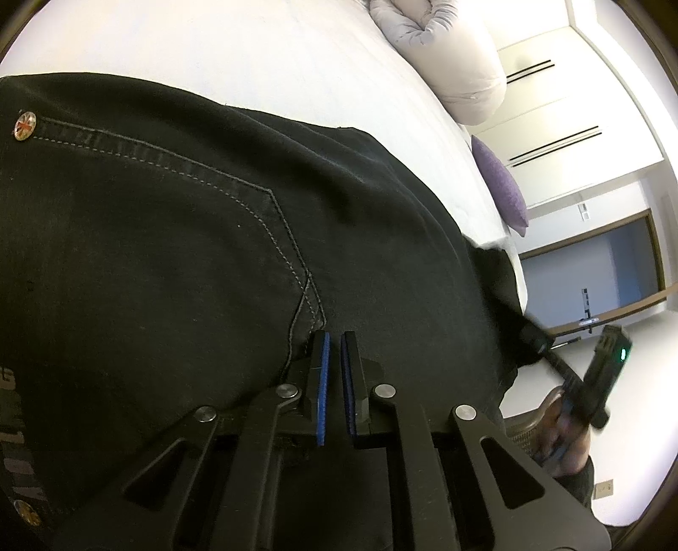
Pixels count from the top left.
The depth at the pants near <169, 233> is 8.0 cm.
A straight line from pixel <367, 82> to the pants near <169, 233> would be 36.4 cm long.
From pixel <188, 323> to pixel <113, 243> it is 3.9 cm.
The depth at pixel <278, 343> is 10.3 cm.
The distance from the camera to pixel <532, 264> comes out to 243.0 cm.
The estimated depth of pixel <218, 148> from the camera is 10.1 cm.
